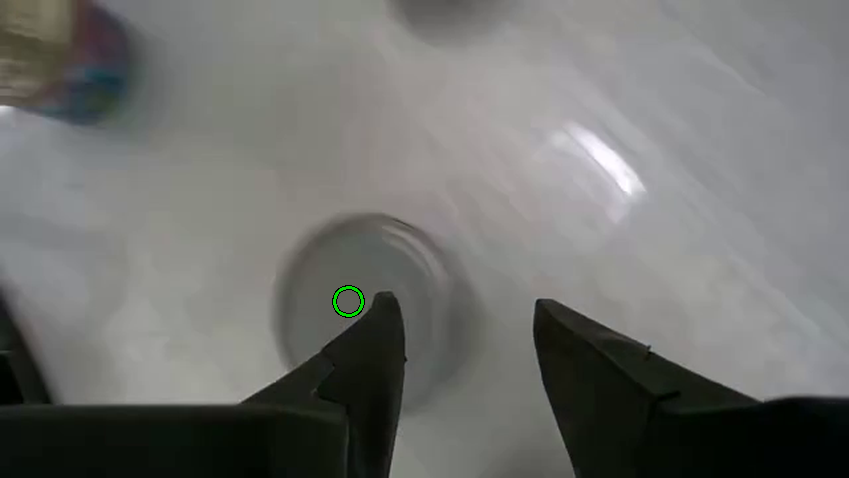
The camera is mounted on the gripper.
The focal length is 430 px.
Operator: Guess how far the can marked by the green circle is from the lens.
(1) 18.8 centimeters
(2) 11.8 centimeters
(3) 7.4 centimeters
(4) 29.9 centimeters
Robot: (1)
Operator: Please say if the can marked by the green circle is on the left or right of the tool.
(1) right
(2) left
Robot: (2)
